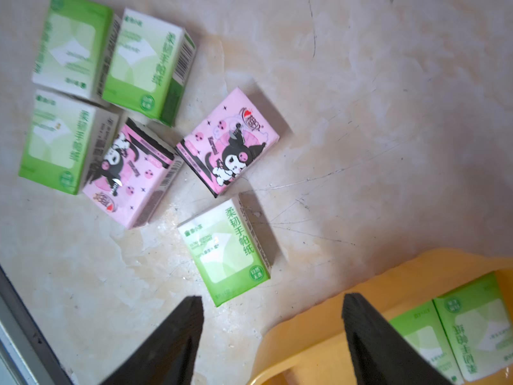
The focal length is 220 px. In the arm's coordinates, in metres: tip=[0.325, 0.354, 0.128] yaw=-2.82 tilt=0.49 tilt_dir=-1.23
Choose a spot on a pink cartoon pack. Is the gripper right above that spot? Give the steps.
Pink cartoon pack: pixel (233, 137)
Where the gripper would land: (271, 249)
Error right in the image ≈ -0.034 m
Error up in the image ≈ 0.095 m
Image right, in the arm's axes = (cos(yaw), sin(yaw)) = (cos(-2.82), sin(-2.82)) = (-0.949, -0.316)
Image up, in the arm's axes = (-sin(yaw), cos(yaw)) = (0.316, -0.949)
Move = error right × image right + error up × image up = -0.034 × (-0.949, -0.316) + 0.095 × (0.316, -0.949) = (0.062, -0.079) m
Goal = tip + move = (0.325, 0.354) + (0.062, -0.079) = (0.387, 0.275) m
Length of the move = √(0.062² + (-0.079)²) = 0.100 m
Lined up (within 0.02 m)? 0.100 ≥ 0.02, so no
